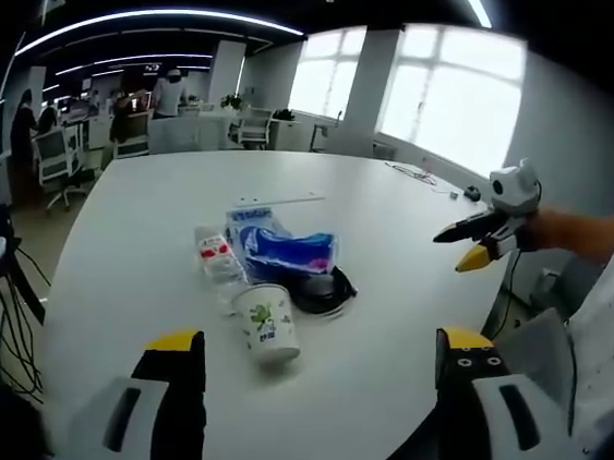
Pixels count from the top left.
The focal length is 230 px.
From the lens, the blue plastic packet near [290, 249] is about 354 mm away.
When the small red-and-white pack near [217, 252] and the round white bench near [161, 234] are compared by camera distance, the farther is the round white bench.
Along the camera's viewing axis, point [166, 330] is 235 mm out.
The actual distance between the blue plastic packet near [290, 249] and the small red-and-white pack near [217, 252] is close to 112 mm.
